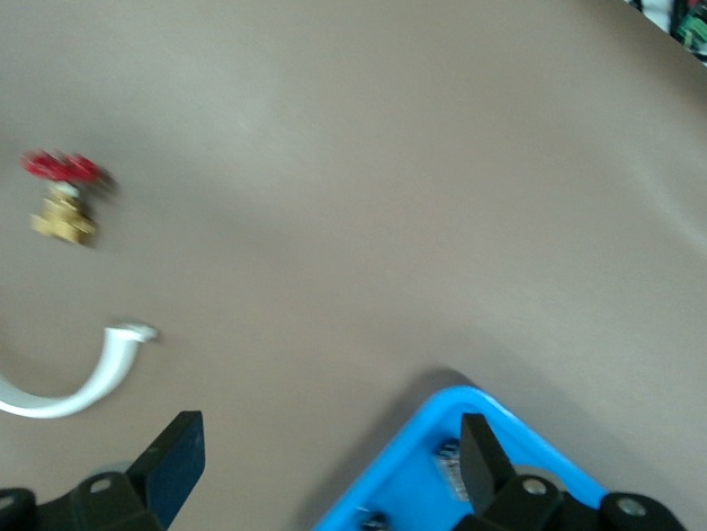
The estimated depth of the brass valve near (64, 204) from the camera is 378 millimeters.
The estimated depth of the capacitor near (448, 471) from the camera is 381 millimeters.
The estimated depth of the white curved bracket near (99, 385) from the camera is 391 millimeters.
